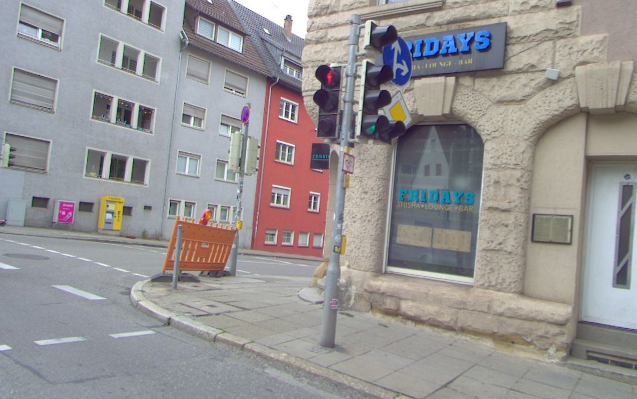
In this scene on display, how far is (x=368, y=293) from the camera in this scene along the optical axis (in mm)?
7054

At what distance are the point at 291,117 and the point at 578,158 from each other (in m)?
29.7

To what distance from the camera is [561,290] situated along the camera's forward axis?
573 centimetres

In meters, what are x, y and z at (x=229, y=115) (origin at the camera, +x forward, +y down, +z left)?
(30.44, -5.01, 5.49)

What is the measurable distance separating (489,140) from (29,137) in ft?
71.0

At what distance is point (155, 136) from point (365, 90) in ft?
77.0

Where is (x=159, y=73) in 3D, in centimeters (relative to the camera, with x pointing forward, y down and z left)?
(2682, -654, 850)

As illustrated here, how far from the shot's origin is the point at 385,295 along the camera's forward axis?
6880 mm

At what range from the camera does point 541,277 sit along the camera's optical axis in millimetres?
5901

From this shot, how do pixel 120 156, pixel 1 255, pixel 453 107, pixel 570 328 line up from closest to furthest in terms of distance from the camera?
pixel 570 328 → pixel 453 107 → pixel 1 255 → pixel 120 156

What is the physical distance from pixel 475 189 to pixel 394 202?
1.28 metres

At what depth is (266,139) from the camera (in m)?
32.7

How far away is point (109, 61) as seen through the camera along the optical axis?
85.8 ft

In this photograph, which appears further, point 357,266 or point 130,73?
point 130,73

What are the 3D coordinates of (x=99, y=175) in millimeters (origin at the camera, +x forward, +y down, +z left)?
(25919, -1156, 11295)

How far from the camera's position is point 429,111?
22.4 ft

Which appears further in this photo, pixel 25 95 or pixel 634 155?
pixel 25 95

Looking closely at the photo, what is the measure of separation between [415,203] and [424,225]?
40 centimetres

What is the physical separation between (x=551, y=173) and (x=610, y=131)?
0.83 m

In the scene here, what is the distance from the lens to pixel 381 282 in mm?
6951

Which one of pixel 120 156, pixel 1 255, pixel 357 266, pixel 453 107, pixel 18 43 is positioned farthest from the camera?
pixel 120 156

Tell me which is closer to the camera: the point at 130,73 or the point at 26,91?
the point at 26,91

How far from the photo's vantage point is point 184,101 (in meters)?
28.2
